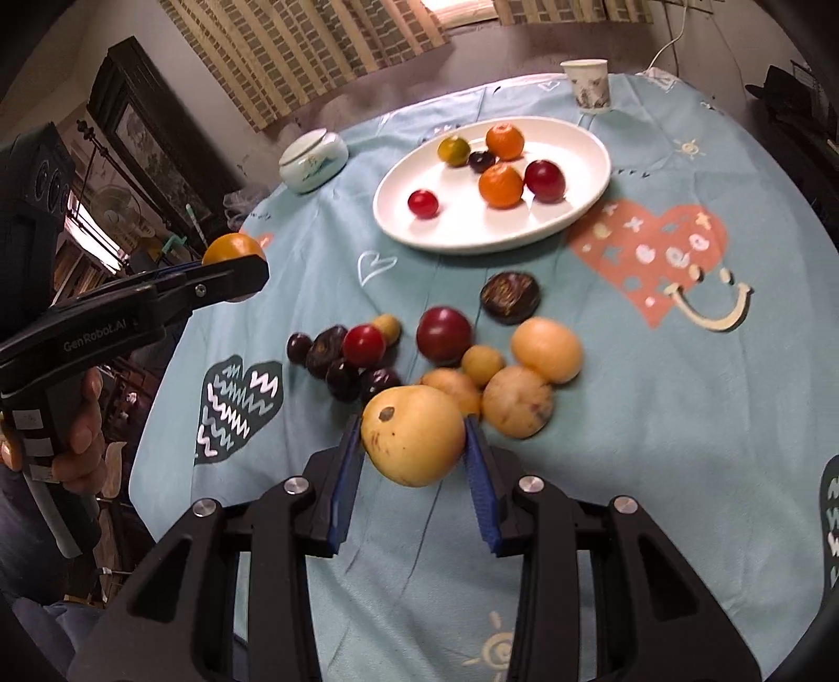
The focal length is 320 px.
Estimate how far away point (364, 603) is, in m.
0.155
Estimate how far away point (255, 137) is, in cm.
116.3
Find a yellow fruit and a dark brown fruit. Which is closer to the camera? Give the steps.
Yellow fruit: at (412, 427), depth ≈ 9.9 cm
Dark brown fruit: at (511, 297), depth ≈ 21.1 cm
Comparison: 9.9 < 21.1
Closer: yellow fruit
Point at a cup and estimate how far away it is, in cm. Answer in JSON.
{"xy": [592, 100], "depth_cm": 30.6}
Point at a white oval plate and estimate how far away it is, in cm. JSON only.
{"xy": [464, 226], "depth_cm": 29.0}
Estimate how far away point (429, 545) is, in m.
0.165
